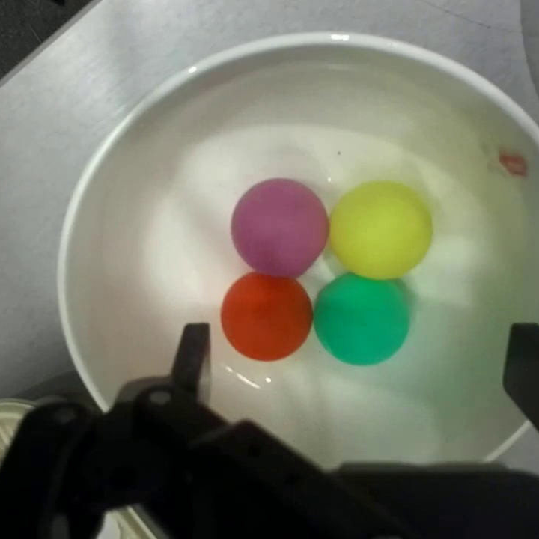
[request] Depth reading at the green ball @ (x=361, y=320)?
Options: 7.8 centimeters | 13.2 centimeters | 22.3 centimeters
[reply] 22.3 centimeters
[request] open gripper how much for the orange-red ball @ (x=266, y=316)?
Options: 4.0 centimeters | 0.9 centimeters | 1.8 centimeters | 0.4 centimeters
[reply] 4.0 centimeters
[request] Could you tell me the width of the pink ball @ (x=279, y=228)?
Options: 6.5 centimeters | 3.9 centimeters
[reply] 3.9 centimeters
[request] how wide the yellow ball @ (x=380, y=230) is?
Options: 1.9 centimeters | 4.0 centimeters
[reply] 4.0 centimeters
